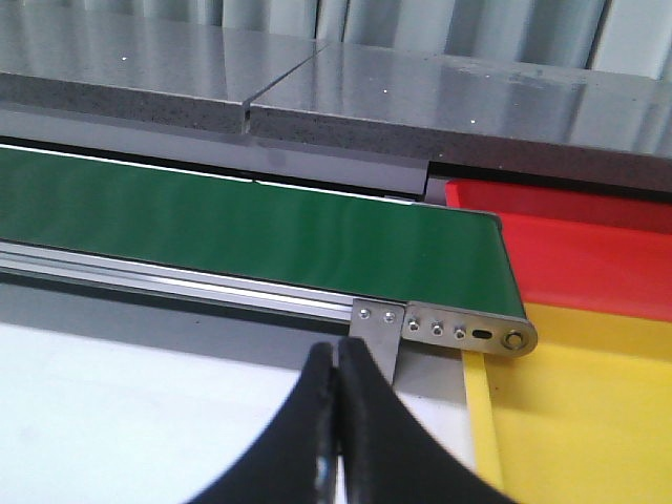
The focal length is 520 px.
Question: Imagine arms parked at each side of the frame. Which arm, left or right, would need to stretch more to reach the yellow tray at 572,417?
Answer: left

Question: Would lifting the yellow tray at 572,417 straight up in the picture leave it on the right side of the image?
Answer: yes

